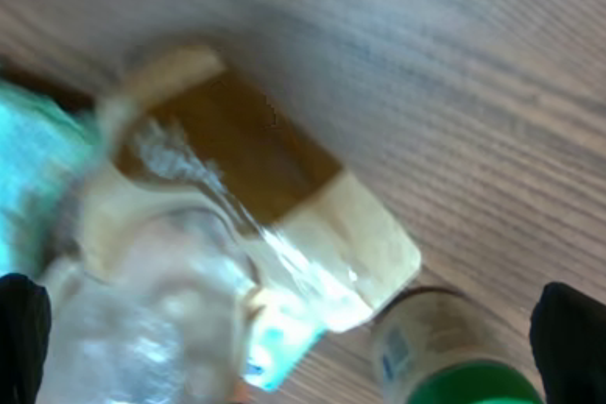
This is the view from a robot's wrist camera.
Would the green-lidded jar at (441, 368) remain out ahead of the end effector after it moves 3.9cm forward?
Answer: yep
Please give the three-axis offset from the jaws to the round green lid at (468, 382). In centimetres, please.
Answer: Looks like 7.9cm to the right, 12.1cm down and 7.5cm forward.
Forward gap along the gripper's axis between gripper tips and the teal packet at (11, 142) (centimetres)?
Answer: Looks like 12.4cm.
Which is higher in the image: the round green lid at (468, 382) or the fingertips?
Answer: In the image, the fingertips appear higher than the round green lid at (468, 382).
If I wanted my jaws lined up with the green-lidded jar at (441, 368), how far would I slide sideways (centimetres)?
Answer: My estimate is 7.1cm to the right.
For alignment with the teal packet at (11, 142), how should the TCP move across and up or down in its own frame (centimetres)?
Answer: To line the gripper up with the teal packet at (11, 142) in its own frame, it should move 11.9cm to the left and 3.1cm down.
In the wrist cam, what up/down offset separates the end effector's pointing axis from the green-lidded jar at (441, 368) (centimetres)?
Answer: Go 12.4cm down.
